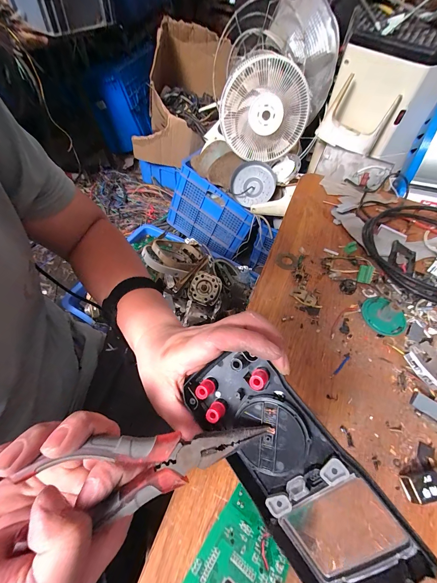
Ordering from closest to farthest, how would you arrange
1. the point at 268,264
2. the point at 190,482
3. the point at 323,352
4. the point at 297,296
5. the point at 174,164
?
1. the point at 190,482
2. the point at 323,352
3. the point at 297,296
4. the point at 268,264
5. the point at 174,164

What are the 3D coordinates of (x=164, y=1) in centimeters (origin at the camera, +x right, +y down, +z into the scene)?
(-30.5, -164.1, 141.0)

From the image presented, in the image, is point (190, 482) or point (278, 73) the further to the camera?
point (278, 73)

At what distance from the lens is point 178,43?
128.5 centimetres

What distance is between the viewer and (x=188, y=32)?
119.3cm

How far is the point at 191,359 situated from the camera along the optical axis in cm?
18.1

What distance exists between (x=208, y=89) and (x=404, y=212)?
1288 millimetres

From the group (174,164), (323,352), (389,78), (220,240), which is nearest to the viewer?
(323,352)

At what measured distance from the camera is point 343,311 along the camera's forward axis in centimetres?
41.4

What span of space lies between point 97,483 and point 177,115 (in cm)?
142.6

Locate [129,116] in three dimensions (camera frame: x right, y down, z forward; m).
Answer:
(-0.562, -1.103, 1.574)

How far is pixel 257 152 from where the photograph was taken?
1.022m

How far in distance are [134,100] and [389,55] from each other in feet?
4.537

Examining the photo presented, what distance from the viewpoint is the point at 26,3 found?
0.958m

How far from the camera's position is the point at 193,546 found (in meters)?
0.242

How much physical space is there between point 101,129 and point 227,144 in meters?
1.115

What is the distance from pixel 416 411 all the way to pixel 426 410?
1.1cm

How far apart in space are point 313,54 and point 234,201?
1.828 feet

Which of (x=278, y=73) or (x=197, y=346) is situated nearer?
(x=197, y=346)

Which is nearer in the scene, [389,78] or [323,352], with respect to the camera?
[323,352]

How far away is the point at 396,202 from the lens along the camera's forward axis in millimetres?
599

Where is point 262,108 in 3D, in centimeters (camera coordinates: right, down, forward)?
(15.7, -65.7, 89.9)

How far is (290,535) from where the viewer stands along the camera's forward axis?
184 millimetres
